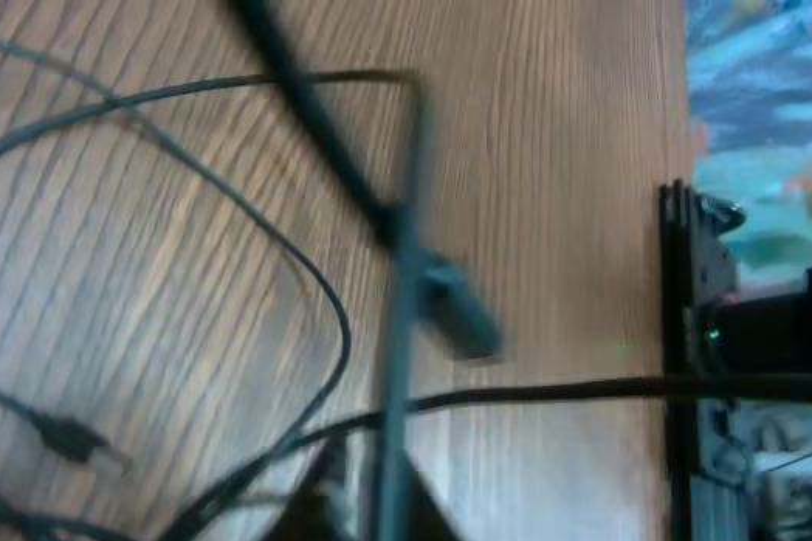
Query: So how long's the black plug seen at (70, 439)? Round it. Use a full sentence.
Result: The longest measurement of the black plug seen at (70, 439) is around 4 centimeters.
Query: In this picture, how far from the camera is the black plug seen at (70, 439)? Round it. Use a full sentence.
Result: The camera is separated from the black plug seen at (70, 439) by 18 centimeters.
